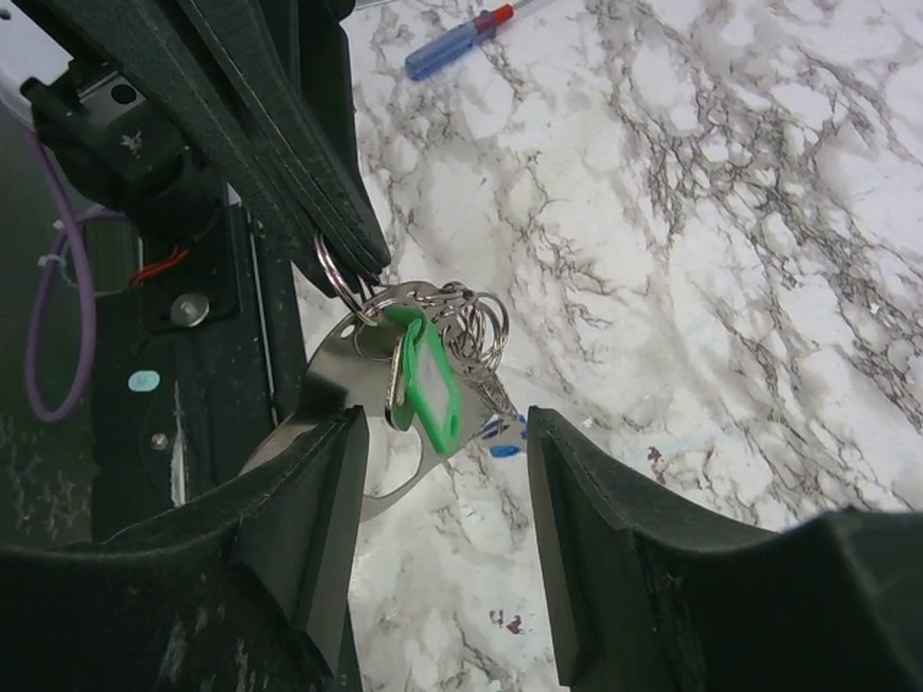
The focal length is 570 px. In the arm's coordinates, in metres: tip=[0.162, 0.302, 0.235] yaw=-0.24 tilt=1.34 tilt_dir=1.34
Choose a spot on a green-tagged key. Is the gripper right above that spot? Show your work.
Green-tagged key: at (424, 379)
Where the gripper would land: (443, 424)
Offset right in the image ≈ -0.003 m
Offset up in the image ≈ 0.005 m
Image right, in the arm's axes = (cos(yaw), sin(yaw)) = (cos(-0.24), sin(-0.24)) = (0.971, -0.238)
Image up, in the arm's axes = (-sin(yaw), cos(yaw)) = (0.238, 0.971)
Move = offset right × image right + offset up × image up = -0.003 × (0.971, -0.238) + 0.005 × (0.238, 0.971) = (-0.002, 0.006) m
New position = tip + move = (0.162, 0.302) + (-0.002, 0.006) = (0.160, 0.308) m
Length of the move = √((-0.002)² + 0.006²) = 0.006 m
Lined up (within 0.02 m)? 0.006 < 0.02, so yes
